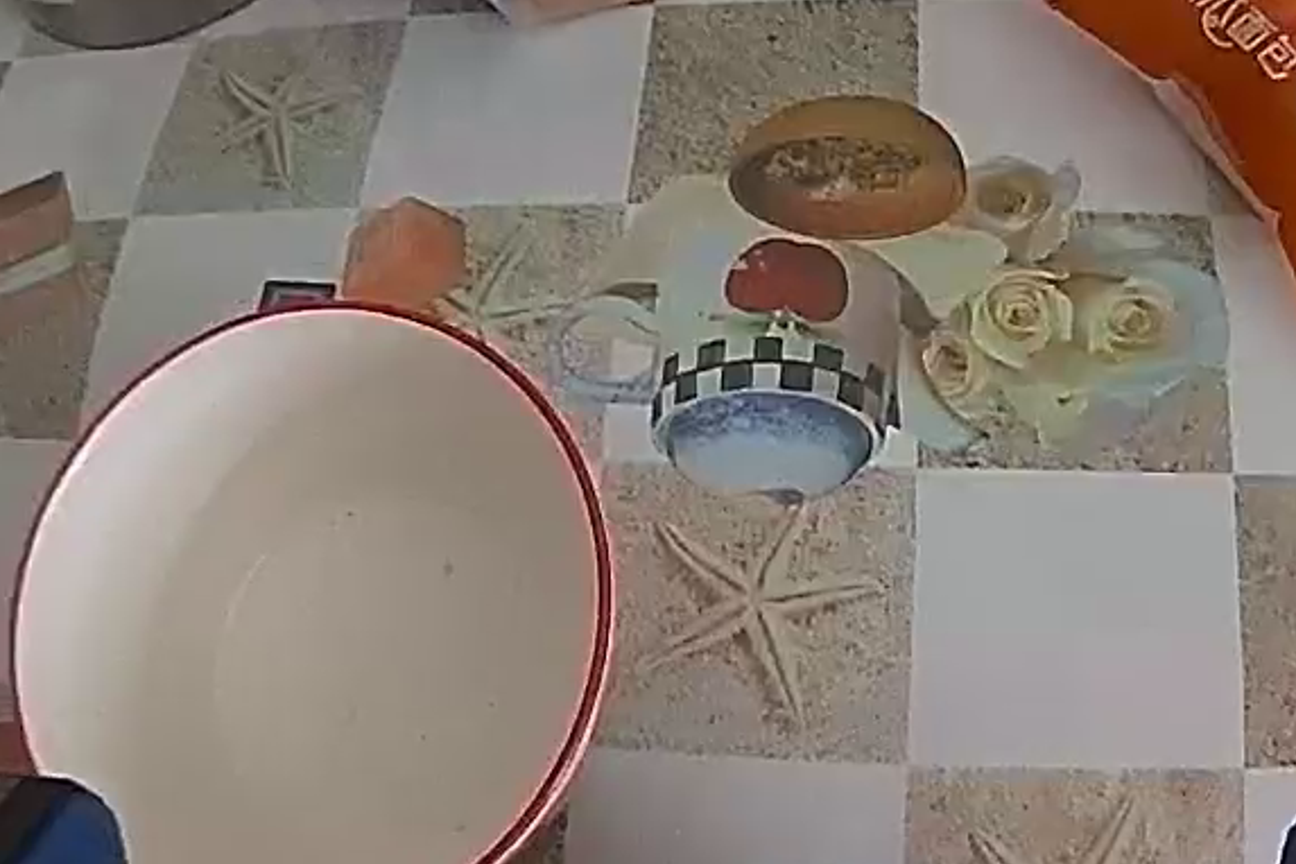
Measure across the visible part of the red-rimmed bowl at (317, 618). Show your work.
True size ≈ 11.9 cm
Edges: (136, 381), (506, 858)
Apparent size = √((506 − 136)² + (858 − 381)²) = 604 px
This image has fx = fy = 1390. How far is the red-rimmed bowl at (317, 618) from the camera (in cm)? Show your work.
Depth = focal length × true size ÷ apparent size = 1390 × 11.9 ÷ 604 = 27.4 cm
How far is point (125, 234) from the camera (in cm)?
34.3
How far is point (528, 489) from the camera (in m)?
0.278
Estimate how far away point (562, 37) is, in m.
0.347
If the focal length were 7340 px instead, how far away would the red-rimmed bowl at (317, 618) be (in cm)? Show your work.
Depth = focal length × true size ÷ apparent size = 7340 × 11.9 ÷ 604 = 144.6 cm
